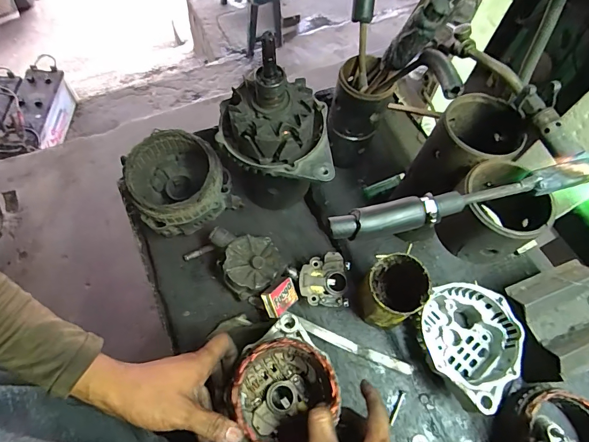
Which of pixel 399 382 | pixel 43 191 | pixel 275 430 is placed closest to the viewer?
pixel 275 430

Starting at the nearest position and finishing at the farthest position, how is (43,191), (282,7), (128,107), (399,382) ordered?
1. (399,382)
2. (43,191)
3. (128,107)
4. (282,7)

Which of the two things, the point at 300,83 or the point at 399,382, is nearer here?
the point at 300,83

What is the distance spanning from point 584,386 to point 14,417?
2.170ft

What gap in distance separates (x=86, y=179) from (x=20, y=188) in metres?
0.27

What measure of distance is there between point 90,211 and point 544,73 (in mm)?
2020

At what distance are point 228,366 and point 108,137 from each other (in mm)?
1638

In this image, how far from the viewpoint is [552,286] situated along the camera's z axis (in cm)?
48.5

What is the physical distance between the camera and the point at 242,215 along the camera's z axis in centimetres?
61.6

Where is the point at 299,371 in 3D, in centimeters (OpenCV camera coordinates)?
(0.6, 18.7, 46.1)

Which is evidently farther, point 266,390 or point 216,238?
point 216,238

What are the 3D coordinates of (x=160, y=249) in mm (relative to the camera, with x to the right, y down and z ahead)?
(-211, 45, 576)

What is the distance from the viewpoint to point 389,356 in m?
0.52

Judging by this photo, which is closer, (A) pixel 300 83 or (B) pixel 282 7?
(A) pixel 300 83

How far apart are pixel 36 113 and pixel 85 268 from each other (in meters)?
0.95

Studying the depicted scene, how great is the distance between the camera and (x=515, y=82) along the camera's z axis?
431mm

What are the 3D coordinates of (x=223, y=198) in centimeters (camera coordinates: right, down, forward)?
(-10.7, -3.3, 55.1)

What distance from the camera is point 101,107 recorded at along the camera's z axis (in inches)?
84.71

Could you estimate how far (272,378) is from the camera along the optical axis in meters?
0.46

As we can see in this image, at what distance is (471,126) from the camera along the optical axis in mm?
457

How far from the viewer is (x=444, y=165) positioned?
432 mm

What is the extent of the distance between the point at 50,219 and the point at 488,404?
66.15 inches

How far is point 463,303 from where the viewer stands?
20.46 inches
